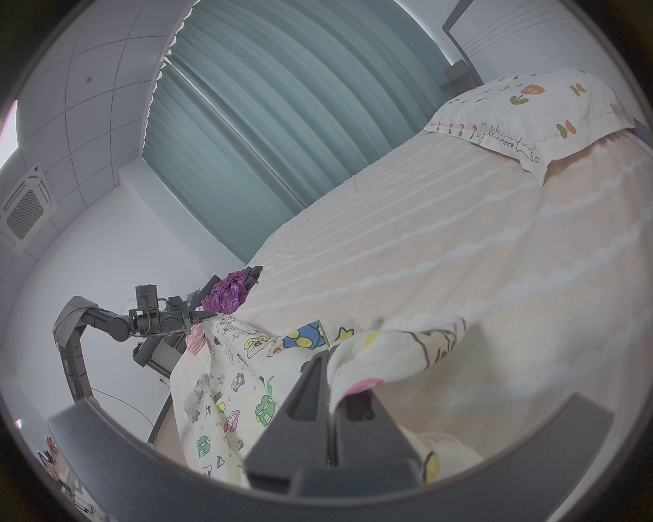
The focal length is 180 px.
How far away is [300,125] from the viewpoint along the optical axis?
1.175 metres

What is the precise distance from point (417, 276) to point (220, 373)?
0.431 m

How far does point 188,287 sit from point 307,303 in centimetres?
274.0

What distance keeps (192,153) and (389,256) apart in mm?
2429

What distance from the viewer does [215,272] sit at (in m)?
2.406

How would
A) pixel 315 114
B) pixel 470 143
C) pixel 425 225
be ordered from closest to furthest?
pixel 425 225, pixel 470 143, pixel 315 114

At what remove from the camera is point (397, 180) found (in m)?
0.476

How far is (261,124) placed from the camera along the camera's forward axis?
1221 millimetres

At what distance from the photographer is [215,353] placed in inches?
14.18

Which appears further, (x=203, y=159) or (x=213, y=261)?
(x=213, y=261)

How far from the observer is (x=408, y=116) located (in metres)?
0.939

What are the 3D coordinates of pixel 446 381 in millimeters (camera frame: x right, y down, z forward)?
(94, 94, 104)

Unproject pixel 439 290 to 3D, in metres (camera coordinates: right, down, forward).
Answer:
(0.120, 0.031, 0.166)

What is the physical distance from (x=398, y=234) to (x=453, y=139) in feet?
1.407

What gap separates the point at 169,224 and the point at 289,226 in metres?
2.160

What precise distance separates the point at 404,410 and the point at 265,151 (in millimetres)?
1807

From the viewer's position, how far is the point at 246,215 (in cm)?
198.0

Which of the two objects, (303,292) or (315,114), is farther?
(315,114)

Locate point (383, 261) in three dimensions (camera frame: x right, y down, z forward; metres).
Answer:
(0.090, -0.001, 0.268)

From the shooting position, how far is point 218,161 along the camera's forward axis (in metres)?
1.550

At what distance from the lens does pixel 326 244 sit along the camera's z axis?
0.483 metres

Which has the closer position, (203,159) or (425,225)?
(425,225)

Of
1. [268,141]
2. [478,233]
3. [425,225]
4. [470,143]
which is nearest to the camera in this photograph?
[478,233]
